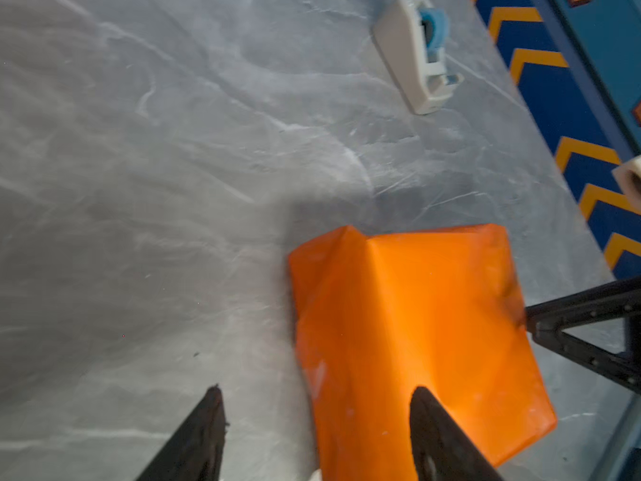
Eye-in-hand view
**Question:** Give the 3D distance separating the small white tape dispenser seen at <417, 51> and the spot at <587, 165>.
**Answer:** Around 381 mm, point to point.

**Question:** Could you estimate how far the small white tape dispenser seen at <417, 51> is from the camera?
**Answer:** Approximately 339 mm.

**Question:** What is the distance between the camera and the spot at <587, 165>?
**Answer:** About 515 mm from the camera.

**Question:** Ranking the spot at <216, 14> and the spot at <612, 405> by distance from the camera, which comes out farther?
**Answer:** The spot at <612, 405>.

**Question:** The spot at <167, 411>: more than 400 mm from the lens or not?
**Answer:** No.

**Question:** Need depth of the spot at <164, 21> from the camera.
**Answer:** That's 253 mm.

